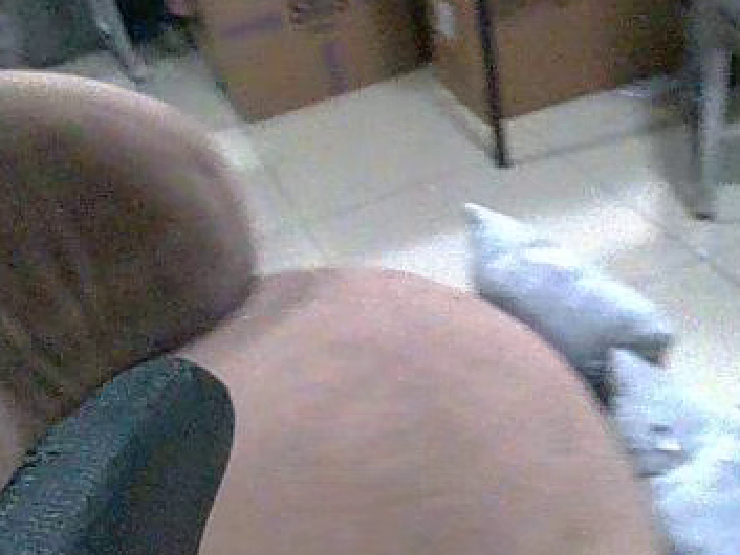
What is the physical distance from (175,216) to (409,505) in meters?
0.38

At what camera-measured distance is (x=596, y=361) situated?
770 millimetres

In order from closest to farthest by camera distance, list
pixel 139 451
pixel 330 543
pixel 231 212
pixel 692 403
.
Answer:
pixel 139 451, pixel 330 543, pixel 692 403, pixel 231 212

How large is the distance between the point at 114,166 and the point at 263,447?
295 mm

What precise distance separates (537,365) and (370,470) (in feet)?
0.61

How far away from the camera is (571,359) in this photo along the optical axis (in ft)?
2.59

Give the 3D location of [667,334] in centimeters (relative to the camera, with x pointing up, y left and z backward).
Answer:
(-5.1, -26.2, -74.4)

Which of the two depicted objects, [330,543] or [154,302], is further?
[154,302]

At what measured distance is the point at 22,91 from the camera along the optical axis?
774mm

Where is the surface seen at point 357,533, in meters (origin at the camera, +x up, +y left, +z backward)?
(-0.173, 0.009, -0.568)

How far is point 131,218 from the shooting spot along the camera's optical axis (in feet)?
2.62

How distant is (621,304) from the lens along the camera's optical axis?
765 millimetres

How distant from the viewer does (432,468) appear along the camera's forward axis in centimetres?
60.5

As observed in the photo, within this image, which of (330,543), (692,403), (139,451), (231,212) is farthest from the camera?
(231,212)

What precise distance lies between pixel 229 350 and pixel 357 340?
13.6 centimetres

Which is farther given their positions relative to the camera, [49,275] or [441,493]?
[49,275]

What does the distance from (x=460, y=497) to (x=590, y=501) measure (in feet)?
0.30

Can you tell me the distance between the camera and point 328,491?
23.88 inches

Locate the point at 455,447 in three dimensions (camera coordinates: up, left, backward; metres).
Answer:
(-0.125, -0.062, -0.619)

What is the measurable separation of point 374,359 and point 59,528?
66.6 centimetres

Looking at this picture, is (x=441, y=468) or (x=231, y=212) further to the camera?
(x=231, y=212)

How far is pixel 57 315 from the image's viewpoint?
77.8 cm

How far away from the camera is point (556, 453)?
61.4 cm
